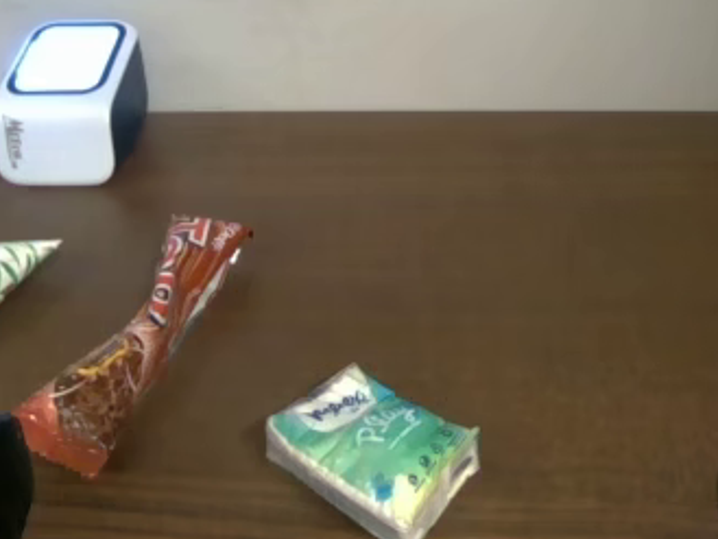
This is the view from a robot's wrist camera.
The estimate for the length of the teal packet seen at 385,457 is 6.9 centimetres.
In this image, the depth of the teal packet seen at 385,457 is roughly 26.9 centimetres.
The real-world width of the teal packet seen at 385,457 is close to 4.9 centimetres.
